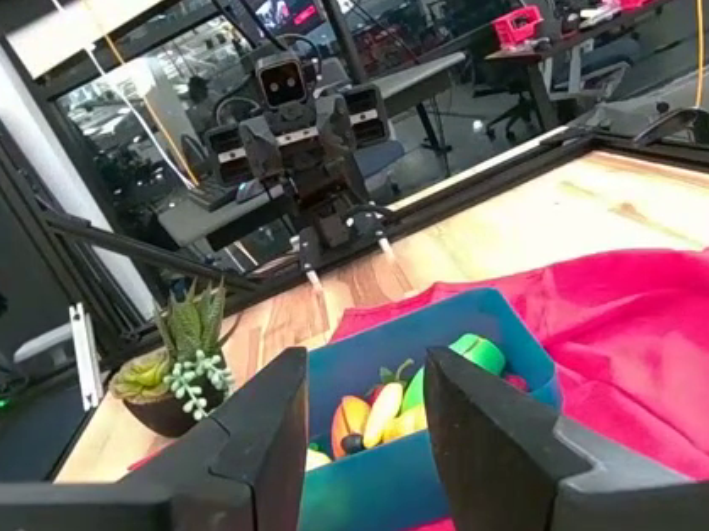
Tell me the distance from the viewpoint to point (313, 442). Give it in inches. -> About 16 inches
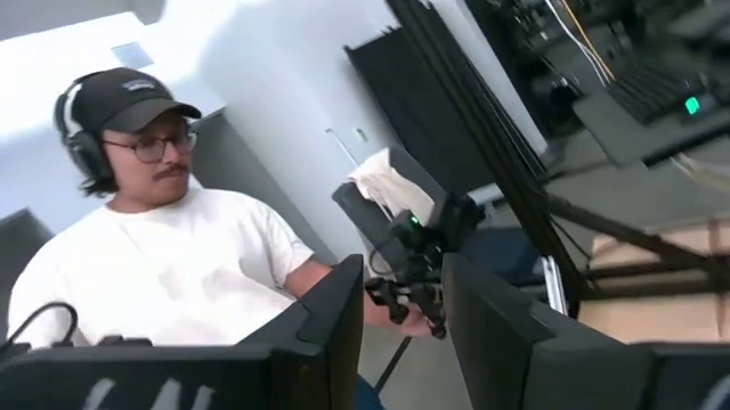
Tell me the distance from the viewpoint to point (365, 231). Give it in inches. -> About 62 inches
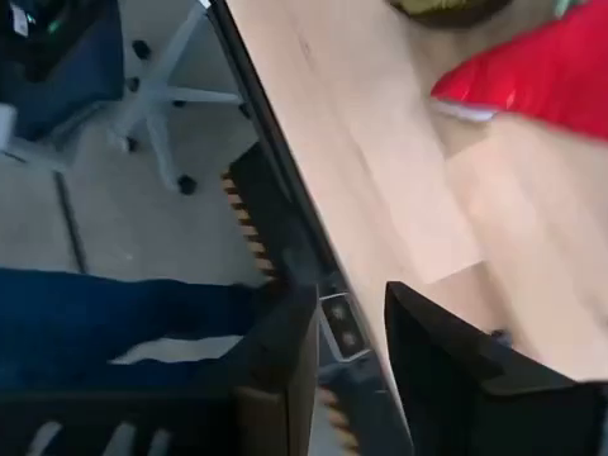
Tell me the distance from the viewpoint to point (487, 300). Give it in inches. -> About 10 inches
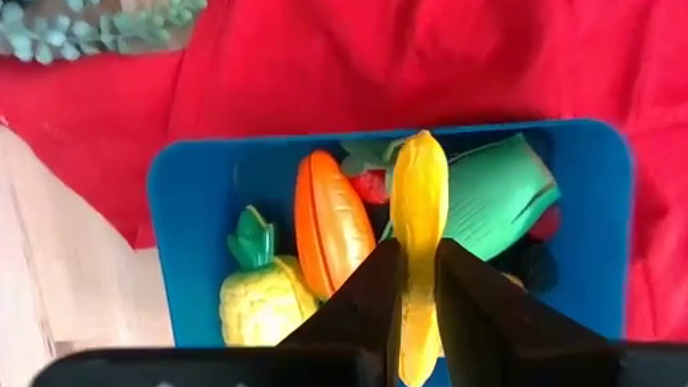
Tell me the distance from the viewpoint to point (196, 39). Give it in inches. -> About 9 inches
